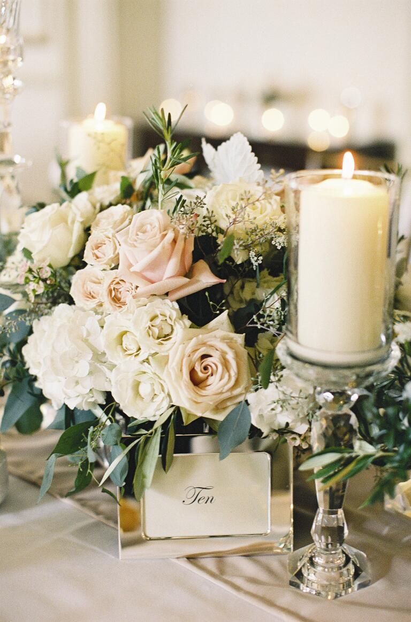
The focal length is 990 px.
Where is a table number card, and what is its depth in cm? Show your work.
Pixel: (208, 497)
Opposite edges: (143, 510), (269, 485)
Span in the image = √((269 − 143)² + (510 − 485)²) = 128 px
Real span ≈ 10.7 cm
Depth = focal length × real span / span in the image = 990 × 10.7 / 128 = 82.8 cm
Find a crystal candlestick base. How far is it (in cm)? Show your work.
Pixel: (328, 520)
Opposite edges: (327, 597), (336, 367)
Span in the image = √((336 − 327)² + (597 − 367)²) = 230 px
Real span ≈ 17.9 cm
Depth = focal length × real span / span in the image = 990 × 17.9 / 230 = 77.0 cm
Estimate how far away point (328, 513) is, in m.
0.784
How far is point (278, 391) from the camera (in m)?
0.777
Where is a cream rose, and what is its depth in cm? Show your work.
Pixel: (208, 370)
Opposite edges: (201, 416), (225, 311)
Span in the image = √((225 − 201)² + (416 − 311)²) = 108 px
Real span ≈ 8.3 cm
Depth = focal length × real span / span in the image = 990 × 8.3 / 108 = 76.1 cm
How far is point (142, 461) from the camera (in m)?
0.806
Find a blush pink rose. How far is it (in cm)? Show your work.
Pixel: (160, 258)
Opposite edges: (126, 228), (198, 290)
Span in the image = √((198 − 126)² + (290 − 228)²) = 95 px
Real span ≈ 7.5 cm
Depth = focal length × real span / span in the image = 990 × 7.5 / 95 = 78.2 cm
